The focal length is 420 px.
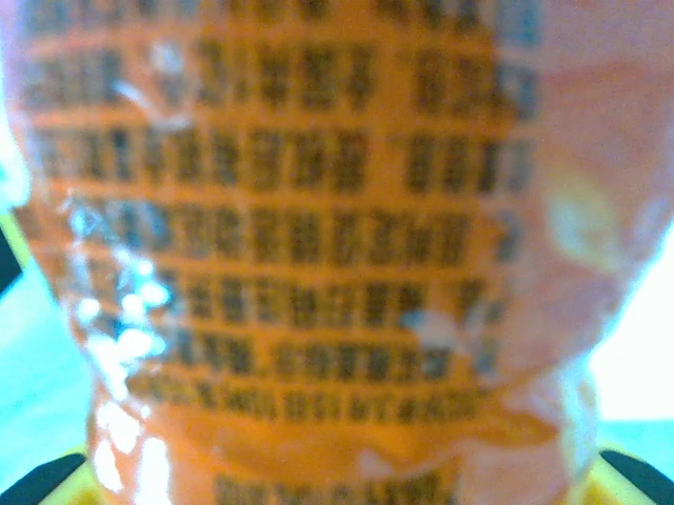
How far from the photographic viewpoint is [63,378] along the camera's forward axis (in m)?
0.398

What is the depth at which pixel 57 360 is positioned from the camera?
40.6cm

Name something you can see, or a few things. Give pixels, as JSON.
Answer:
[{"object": "orange bottle", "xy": [305, 242]}]
